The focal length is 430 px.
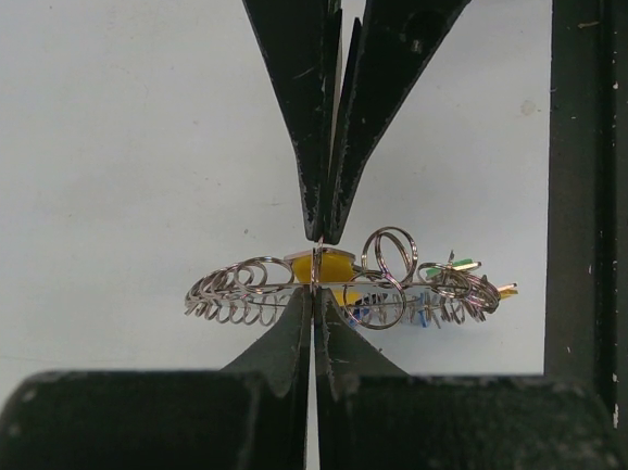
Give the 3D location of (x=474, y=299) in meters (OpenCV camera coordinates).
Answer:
(0.073, 0.029, 0.190)

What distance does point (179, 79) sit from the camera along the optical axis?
453 mm

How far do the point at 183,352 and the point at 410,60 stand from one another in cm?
35.4

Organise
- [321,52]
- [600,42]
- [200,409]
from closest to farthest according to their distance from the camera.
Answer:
[200,409], [321,52], [600,42]

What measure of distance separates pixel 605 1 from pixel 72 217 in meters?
0.536

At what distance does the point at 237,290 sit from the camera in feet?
0.571

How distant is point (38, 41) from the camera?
537 millimetres

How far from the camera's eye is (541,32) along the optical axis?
0.344 m

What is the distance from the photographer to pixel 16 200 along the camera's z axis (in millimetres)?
491

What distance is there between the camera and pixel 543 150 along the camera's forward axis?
1.064 feet

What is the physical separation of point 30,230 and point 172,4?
0.980 feet

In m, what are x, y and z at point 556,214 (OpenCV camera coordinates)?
(0.181, -0.015, 0.314)

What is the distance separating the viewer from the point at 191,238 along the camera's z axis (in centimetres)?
40.6

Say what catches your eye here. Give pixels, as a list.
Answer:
- keyring [401,286]

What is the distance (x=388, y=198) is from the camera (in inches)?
13.96

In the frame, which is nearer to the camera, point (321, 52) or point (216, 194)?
point (321, 52)

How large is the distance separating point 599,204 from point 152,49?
18.16 inches
